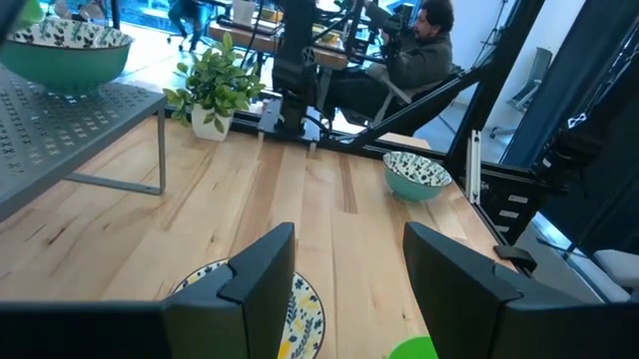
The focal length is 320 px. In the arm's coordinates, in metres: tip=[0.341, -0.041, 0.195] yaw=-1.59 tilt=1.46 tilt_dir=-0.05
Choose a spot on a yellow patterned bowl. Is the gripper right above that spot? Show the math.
Yellow patterned bowl: pixel (303, 335)
Where the gripper would land: below the picture
Offset right in the picture ≈ 0.004 m
Offset up in the picture ≈ 0.092 m
Picture right, in the arm's axes = (cos(yaw), sin(yaw)) = (cos(-1.59), sin(-1.59)) = (-0.019, -1.000)
Picture up, in the arm's axes = (-sin(yaw), cos(yaw)) = (1.000, -0.019)
Move = offset right × picture right + offset up × picture up = 0.004 × (-0.019, -1.000) + 0.092 × (1.000, -0.019) = (0.092, -0.006) m
Goal = tip + move = (0.341, -0.041) + (0.092, -0.006) = (0.433, -0.047) m
Length of the move = √(0.092² + (-0.006)²) = 0.092 m
Lined up (within 0.02 m)? 0.092 ≥ 0.02, so no
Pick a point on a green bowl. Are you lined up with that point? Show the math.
Green bowl: pixel (65, 54)
Where the gripper would land: below the picture
Offset right in the picture ≈ -0.230 m
Offset up in the picture ≈ 0.201 m
Picture right, in the arm's axes = (cos(yaw), sin(yaw)) = (cos(-1.59), sin(-1.59)) = (-0.019, -1.000)
Picture up, in the arm's axes = (-sin(yaw), cos(yaw)) = (1.000, -0.019)
Move = offset right × picture right + offset up × picture up = -0.230 × (-0.019, -1.000) + 0.201 × (1.000, -0.019) = (0.205, 0.226) m
Goal = tip + move = (0.341, -0.041) + (0.205, 0.226) = (0.546, 0.185) m
Length of the move = √(0.205² + 0.226²) = 0.305 m
Lined up (within 0.02 m)? 0.305 ≥ 0.02, so no
